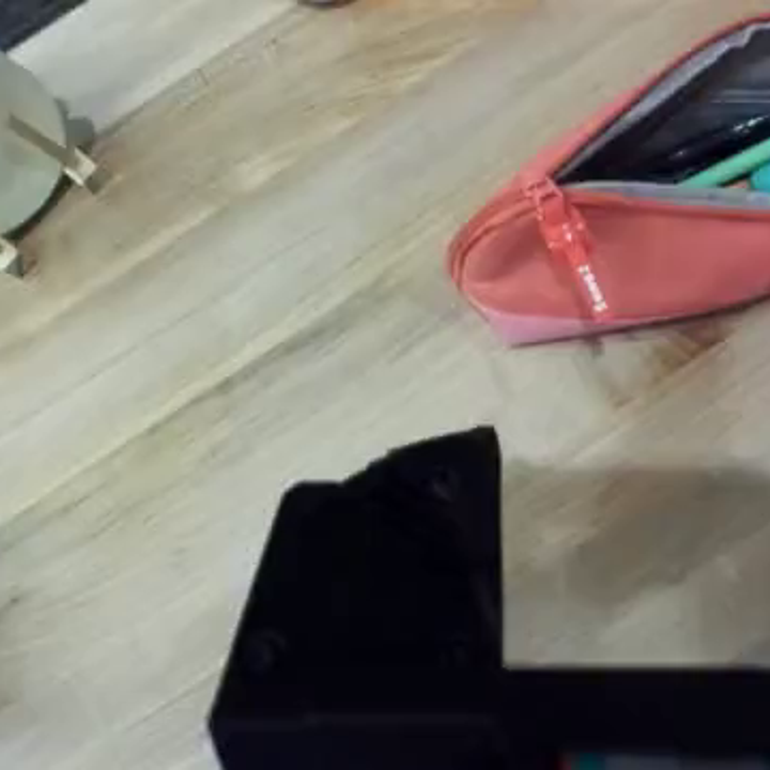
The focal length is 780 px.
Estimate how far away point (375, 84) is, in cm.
46.8
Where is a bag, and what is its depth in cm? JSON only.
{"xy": [599, 249], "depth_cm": 36.4}
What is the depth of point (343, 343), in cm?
44.3
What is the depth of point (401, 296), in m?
0.443
